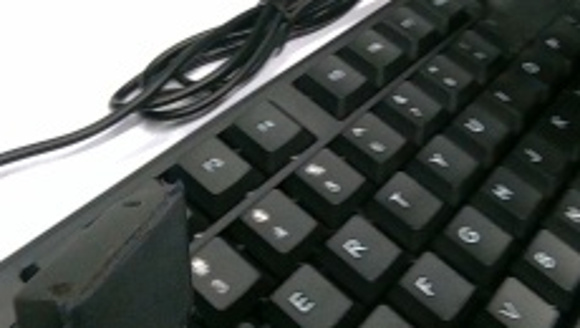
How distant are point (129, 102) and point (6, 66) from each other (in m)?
0.05

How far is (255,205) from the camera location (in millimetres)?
134

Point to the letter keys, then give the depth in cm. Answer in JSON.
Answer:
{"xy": [369, 258], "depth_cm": 12.9}

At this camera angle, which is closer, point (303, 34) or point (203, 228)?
point (203, 228)

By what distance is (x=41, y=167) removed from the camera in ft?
0.53

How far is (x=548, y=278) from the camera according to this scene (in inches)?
5.13

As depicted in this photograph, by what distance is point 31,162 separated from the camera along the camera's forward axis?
162 millimetres

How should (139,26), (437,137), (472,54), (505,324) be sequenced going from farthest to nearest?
(139,26), (472,54), (437,137), (505,324)

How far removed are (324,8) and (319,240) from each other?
4.22 inches

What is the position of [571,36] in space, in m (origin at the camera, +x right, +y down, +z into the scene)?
(0.102, -0.046, 0.190)

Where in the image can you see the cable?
(230, 44)

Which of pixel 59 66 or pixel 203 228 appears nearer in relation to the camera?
pixel 203 228

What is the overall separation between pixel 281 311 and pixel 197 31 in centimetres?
11.9

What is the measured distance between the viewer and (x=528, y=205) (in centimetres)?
14.3

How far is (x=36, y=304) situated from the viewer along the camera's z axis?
0.209ft

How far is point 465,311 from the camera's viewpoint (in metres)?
0.13

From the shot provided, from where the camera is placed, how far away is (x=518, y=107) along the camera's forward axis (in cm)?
16.5

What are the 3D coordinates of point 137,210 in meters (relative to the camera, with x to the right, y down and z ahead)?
(-0.023, 0.007, 0.086)

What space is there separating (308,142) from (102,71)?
0.256 feet
